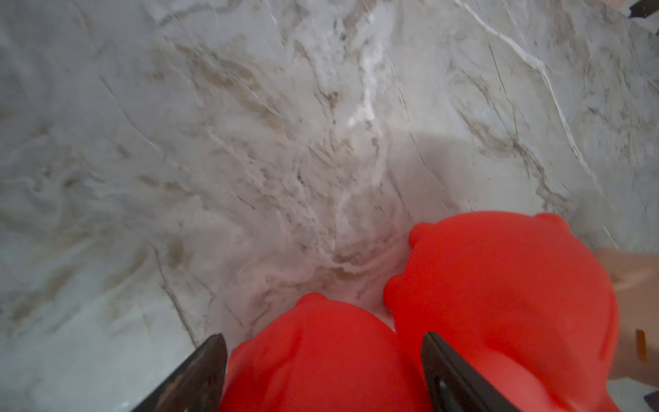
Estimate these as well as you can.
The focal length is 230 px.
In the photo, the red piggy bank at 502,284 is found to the right of the gripper.
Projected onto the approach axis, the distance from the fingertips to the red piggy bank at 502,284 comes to 20 mm.
